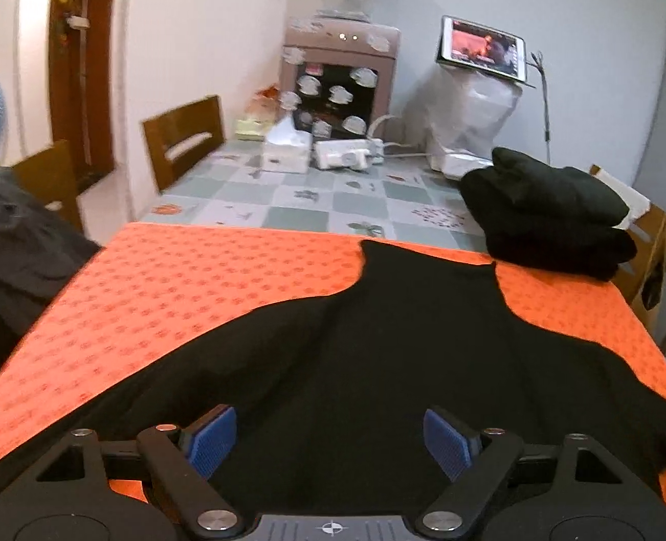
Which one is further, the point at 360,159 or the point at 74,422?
the point at 360,159

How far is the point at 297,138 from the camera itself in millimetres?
770

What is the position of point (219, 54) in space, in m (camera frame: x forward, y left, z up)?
(0.996, 0.341, 0.668)

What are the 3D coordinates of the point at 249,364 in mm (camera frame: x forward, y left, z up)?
(277, 63, -70)

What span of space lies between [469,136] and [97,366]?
31.94 inches

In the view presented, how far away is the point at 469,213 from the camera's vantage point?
0.706 meters

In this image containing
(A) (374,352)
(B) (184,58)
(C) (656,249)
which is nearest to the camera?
(A) (374,352)

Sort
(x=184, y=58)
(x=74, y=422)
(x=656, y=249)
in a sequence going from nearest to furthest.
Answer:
(x=74, y=422) → (x=656, y=249) → (x=184, y=58)

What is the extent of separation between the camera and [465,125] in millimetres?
764

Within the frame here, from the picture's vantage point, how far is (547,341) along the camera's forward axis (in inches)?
14.31

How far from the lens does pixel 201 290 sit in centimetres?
38.7

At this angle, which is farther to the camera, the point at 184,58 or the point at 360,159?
the point at 184,58

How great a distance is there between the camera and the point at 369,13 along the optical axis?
2.756 ft

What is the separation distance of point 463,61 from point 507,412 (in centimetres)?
75.9

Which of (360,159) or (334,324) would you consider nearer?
(334,324)

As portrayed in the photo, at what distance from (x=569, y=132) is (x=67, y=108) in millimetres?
3452

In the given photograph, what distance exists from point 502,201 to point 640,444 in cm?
40.9

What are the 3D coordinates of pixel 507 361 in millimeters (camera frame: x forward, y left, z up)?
(333, -169, -85)

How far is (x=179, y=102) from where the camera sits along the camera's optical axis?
1.068 metres

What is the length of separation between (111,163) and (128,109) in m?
2.432

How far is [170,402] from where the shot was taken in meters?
0.224

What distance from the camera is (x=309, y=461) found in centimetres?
22.4

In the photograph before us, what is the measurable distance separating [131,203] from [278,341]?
121.1cm
